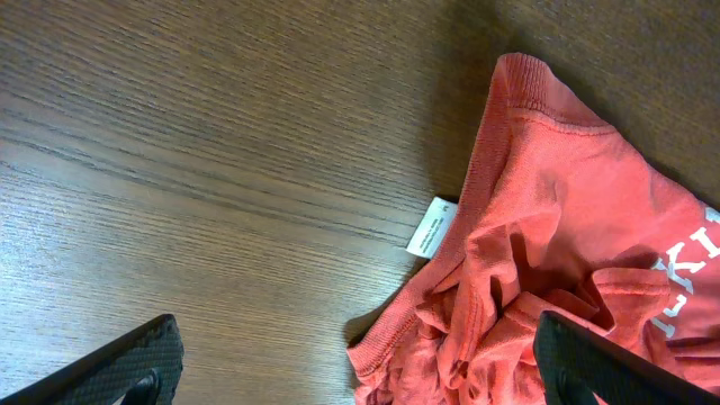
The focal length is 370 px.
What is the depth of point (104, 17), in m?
0.124
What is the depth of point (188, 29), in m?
0.130
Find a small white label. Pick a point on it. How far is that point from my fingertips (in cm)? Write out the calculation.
Where the fingertips would meet: pixel (358, 332), depth ≈ 9.5 cm
Small white label: pixel (430, 226), depth ≈ 18.6 cm
Forward = object depth - fingertip depth = 18.6 - 9.5 = 9.1 cm
Right of the fingertips ≈ 3.6 cm
Down from the fingertips ≈ -2.2 cm
Total distance = √(forward² + right² + down²) = √(9.1² + 3.6² + (-2.2)²) = 10.0 cm
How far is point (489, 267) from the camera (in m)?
0.161
